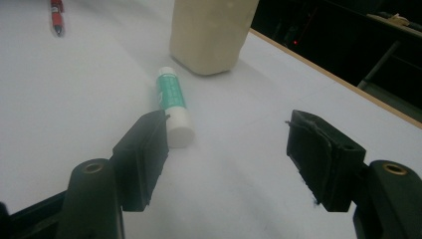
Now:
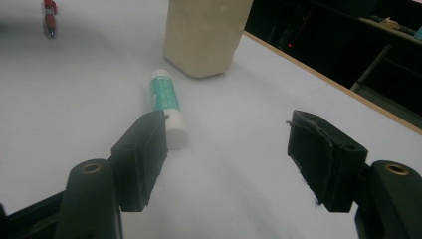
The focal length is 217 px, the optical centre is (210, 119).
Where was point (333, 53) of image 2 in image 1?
[340, 50]
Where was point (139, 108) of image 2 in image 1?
[146, 105]
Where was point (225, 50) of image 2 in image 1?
[231, 47]
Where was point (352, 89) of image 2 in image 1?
[359, 86]
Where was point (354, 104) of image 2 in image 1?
[362, 102]
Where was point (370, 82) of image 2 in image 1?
[378, 79]
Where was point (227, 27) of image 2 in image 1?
[233, 24]
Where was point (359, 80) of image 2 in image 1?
[366, 77]
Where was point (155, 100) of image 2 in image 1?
[162, 97]
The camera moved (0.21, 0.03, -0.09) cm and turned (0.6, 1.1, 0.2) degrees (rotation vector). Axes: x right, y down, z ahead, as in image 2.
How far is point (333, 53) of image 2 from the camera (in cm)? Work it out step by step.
Match in image 1: (340, 50)
Lens distortion: small
Corrected for the turn = (340, 50) rotated by (-0.6, -1.1, -0.2) degrees = (334, 53)
Parallax in x = 334 − 333 = 1 px, too small to triangulate
Depth ≈ 149.3 cm
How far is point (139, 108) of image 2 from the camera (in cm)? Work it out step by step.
Match in image 1: (146, 105)
Lens distortion: small
Corrected for the turn = (146, 105) rotated by (-0.6, -1.1, -0.2) degrees = (141, 107)
Parallax in x = 141 − 139 = 2 px, too small to triangulate
Depth ≈ 21.4 cm
